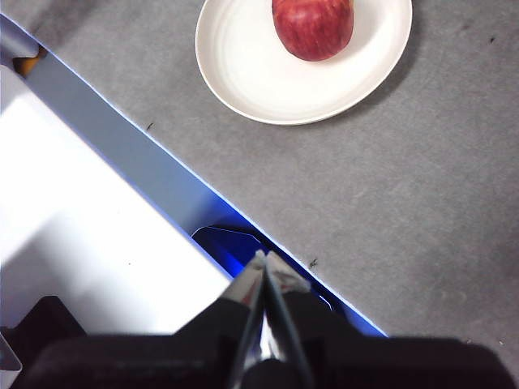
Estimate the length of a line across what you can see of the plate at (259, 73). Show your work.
Real size: about 18.5 cm
Edges: (198, 62), (396, 62)
Size in pixels = 396 - 198 = 198 px
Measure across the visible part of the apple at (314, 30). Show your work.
Real size: about 6.5 cm
Edges: (276, 30), (352, 30)
Size in pixels = 352 - 276 = 76 px
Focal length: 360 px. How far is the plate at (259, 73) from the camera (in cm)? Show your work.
Depth = focal length * real size / size in pixels = 360 * 18.5 / 198 = 33.6 cm
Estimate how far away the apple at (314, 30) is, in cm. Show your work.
Depth = focal length * real size / size in pixels = 360 * 6.5 / 76 = 30.8 cm
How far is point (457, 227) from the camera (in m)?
0.291
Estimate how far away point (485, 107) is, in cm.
30.6
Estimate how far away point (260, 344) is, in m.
0.126
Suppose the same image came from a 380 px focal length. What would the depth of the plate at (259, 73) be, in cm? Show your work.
Depth = focal length * real size / size in pixels = 380 * 18.5 / 198 = 35.5 cm
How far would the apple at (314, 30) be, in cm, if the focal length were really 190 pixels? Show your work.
Depth = focal length * real size / size in pixels = 190 * 6.5 / 76 = 16.2 cm
